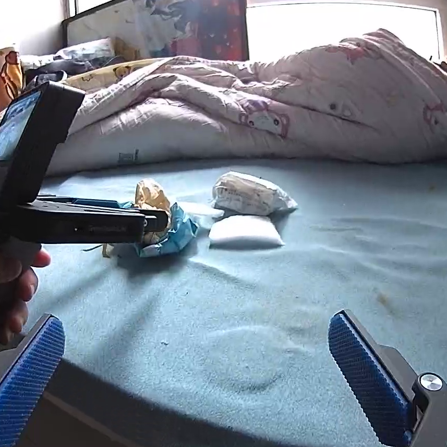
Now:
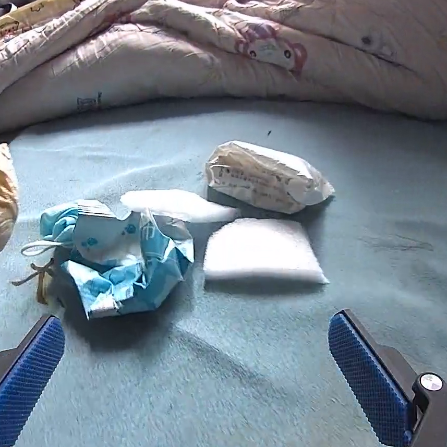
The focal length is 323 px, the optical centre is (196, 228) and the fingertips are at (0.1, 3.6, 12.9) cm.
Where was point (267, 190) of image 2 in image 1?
[251, 201]
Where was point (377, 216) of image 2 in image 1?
[325, 216]
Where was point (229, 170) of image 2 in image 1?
[226, 189]
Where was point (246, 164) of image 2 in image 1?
[237, 185]
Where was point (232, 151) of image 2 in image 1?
[229, 178]
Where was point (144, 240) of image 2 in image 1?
[172, 212]
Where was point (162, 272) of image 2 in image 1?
[183, 227]
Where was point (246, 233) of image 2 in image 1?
[235, 220]
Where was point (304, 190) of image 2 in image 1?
[271, 197]
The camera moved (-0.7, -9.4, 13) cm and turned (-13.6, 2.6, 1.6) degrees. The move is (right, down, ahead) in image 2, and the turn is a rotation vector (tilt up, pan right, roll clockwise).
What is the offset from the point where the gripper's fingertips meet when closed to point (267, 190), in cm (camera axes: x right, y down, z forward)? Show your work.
Match in image 1: (251, 201)
Lens distortion: small
Corrected for the turn = (251, 201) rotated by (13.6, -2.6, -1.6) degrees = (236, 120)
Shift in y = 120 − 190 = -70 px
Pixels from centre = 120 − 228 = -108 px
Depth = (focal length × move down − pixels from centre × move ahead) ÷ shift = (323 × (-9.4) − (-108) × 13) ÷ (-70) = (-3036.2 − (-1404)) ÷ (-70) = -1632.2 ÷ (-70) = 23.3 cm
Right of the camera ≈ 5.3 cm
Down from the camera ≈ -2.8 cm
From the fingertips = (right, down, depth) − fingertips = (5.3, -2.8, 23.3) − (0.1, 3.6, 12.9) = (5.2, -6.4, 10.4) cm
Between the fingers? no
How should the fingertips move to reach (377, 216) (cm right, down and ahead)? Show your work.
Match in image 1: (325, 216)
Lens distortion: significant, but it mostly cancels in the depth
Corrected for the turn = (325, 216) rotated by (13.6, -2.6, -1.6) degrees = (311, 134)
Shift in y = 134 − 216 = -82 px
Pixels from centre = 134 − 228 = -94 px
Depth = (focal length × move down − pixels from centre × move ahead) ÷ shift = (323 × (-9.4) − (-94) × 13) ÷ (-82) = (-3036.2 − (-1222)) ÷ (-82) = -1814.2 ÷ (-82) = 22.1 cm
Right of the camera ≈ 13.9 cm
Down from the camera ≈ -0.9 cm
From the fingertips = (right, down, depth) − fingertips = (13.9, -0.9, 22.1) − (0.1, 3.6, 12.9) = (13.8, -4.5, 9.2) cm
Between the fingers? no
